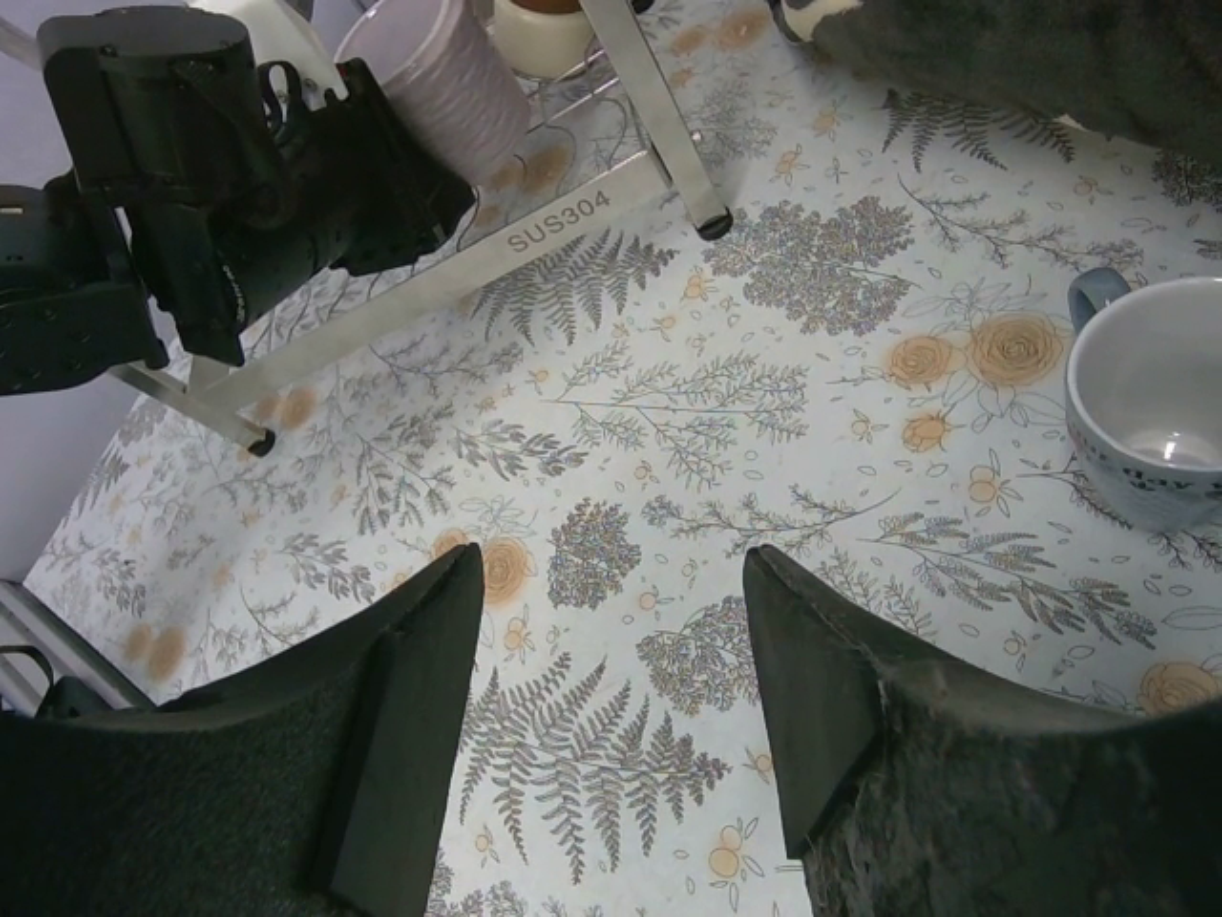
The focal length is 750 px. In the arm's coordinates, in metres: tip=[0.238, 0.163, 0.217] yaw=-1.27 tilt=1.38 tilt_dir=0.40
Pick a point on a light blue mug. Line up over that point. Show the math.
Light blue mug: at (1142, 377)
Spot straight below the gripper: (848, 718)
Error right in the picture ≈ 0.132 m
Error up in the picture ≈ 0.106 m
Picture right, in the arm's axes = (cos(yaw), sin(yaw)) = (cos(-1.27), sin(-1.27)) = (0.296, -0.955)
Picture up, in the arm's axes = (-sin(yaw), cos(yaw)) = (0.955, 0.296)
Move = error right × picture right + error up × picture up = 0.132 × (0.296, -0.955) + 0.106 × (0.955, 0.296) = (0.140, -0.095) m
New position = tip + move = (0.238, 0.163) + (0.140, -0.095) = (0.378, 0.068) m
Distance to move = √(0.140² + (-0.095)²) = 0.169 m
Lined up to begin with (within 0.02 m)? 0.169 ≥ 0.02, so no
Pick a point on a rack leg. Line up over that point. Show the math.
Rack leg: at (617, 29)
Spot straight below the gripper: (848, 718)
Error right in the picture ≈ -0.033 m
Error up in the picture ≈ 0.288 m
Picture right, in the arm's axes = (cos(yaw), sin(yaw)) = (cos(-1.27), sin(-1.27)) = (0.296, -0.955)
Picture up, in the arm's axes = (-sin(yaw), cos(yaw)) = (0.955, 0.296)
Move = error right × picture right + error up × picture up = -0.033 × (0.296, -0.955) + 0.288 × (0.955, 0.296) = (0.265, 0.117) m
New position = tip + move = (0.238, 0.163) + (0.265, 0.117) = (0.503, 0.280) m
Distance to move = √(0.265² + 0.117²) = 0.290 m
Lined up to begin with (within 0.02 m)? 0.290 ≥ 0.02, so no
